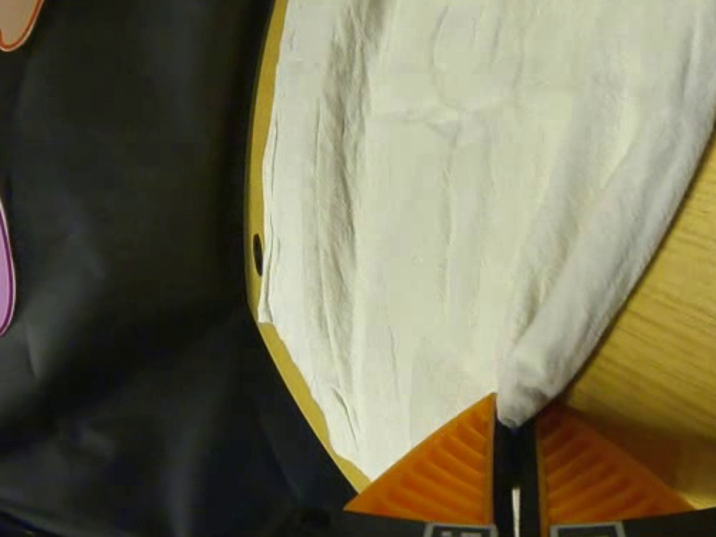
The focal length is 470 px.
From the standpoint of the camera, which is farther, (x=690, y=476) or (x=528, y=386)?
(x=528, y=386)

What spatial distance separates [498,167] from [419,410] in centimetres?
12.9

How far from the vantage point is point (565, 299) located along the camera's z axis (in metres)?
0.111

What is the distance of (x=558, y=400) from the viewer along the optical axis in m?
0.129

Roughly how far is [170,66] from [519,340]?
1.929ft

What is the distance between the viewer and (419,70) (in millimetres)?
170

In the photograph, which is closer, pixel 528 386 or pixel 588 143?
pixel 588 143

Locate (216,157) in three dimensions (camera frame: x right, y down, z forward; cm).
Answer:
(-21.0, -16.4, 61.6)

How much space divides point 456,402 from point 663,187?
0.402ft

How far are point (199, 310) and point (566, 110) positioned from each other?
25.58 inches

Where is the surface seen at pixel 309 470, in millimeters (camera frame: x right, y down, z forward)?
(-109, 374, 696)

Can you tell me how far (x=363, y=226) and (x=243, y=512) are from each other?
26.71 inches

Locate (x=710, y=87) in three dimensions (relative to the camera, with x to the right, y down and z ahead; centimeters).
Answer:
(7.1, -4.3, 6.7)

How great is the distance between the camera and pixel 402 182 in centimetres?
18.7

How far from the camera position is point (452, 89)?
0.495 ft

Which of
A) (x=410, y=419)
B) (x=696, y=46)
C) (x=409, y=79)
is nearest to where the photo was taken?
(x=696, y=46)

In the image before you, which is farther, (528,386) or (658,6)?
(528,386)

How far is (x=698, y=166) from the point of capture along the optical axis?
77 mm

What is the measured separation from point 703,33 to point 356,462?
0.342m

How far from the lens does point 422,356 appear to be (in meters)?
0.189

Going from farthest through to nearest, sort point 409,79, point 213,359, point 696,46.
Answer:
point 213,359
point 409,79
point 696,46

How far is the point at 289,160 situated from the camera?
14.59 inches

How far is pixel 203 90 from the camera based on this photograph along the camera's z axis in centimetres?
56.2
